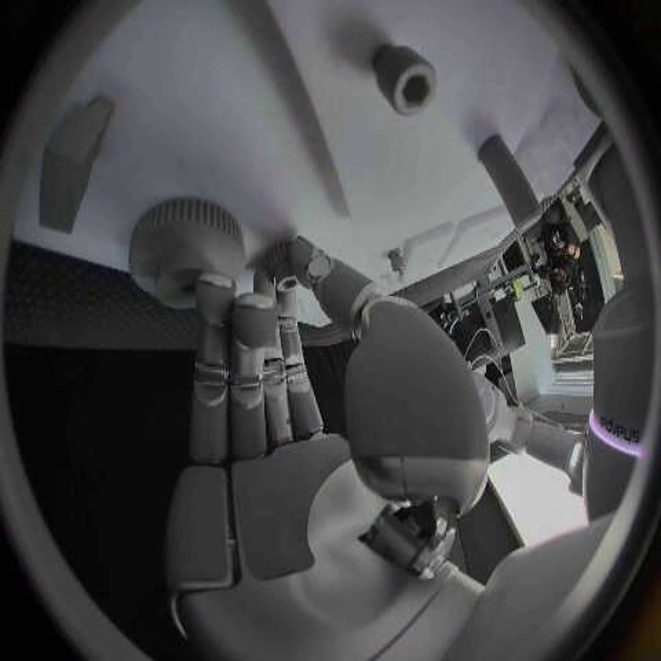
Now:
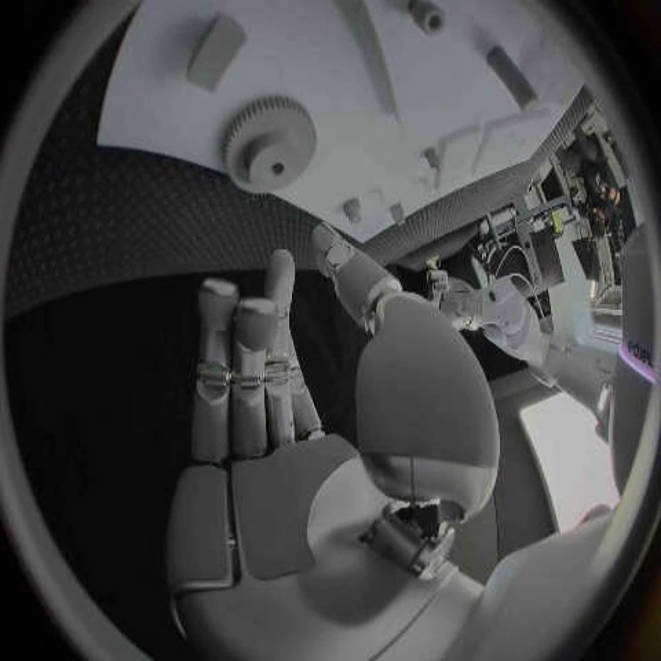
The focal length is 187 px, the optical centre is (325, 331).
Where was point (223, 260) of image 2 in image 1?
[163, 340]
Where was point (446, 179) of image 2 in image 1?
[411, 275]
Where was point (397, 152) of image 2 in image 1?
[355, 253]
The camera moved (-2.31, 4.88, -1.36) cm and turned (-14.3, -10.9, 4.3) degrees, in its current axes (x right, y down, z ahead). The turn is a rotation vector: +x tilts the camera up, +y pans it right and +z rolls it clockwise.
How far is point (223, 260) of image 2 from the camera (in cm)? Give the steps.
In image 1: (163, 340)
Lens distortion: too large to triangulate
Depth by eye ≈ 21.7 cm
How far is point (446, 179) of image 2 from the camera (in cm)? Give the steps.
In image 1: (411, 275)
Lens distortion: too large to triangulate
Depth by eye ≈ 19.7 cm
